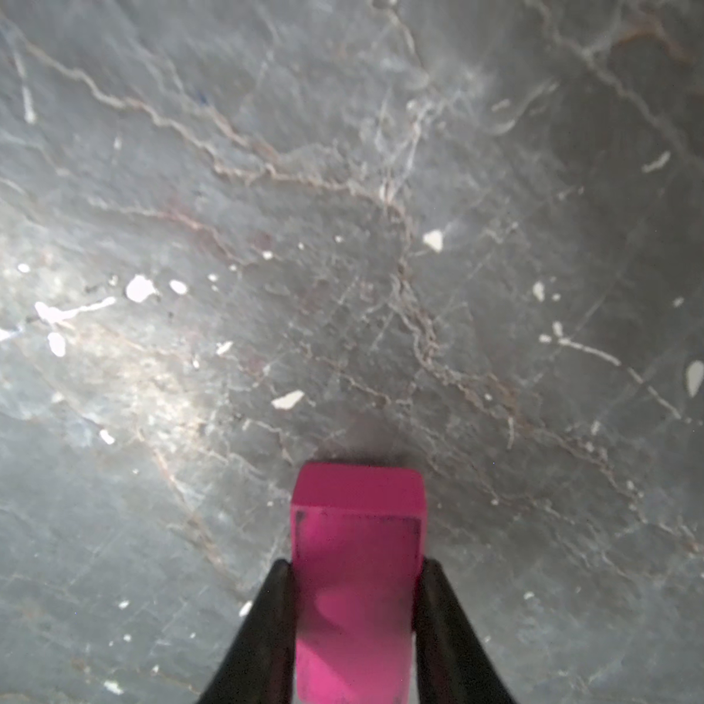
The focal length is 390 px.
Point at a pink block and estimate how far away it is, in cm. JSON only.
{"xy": [357, 517], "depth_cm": 8.2}
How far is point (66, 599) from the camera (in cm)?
9.9
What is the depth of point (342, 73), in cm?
6.8
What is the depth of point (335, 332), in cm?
8.3
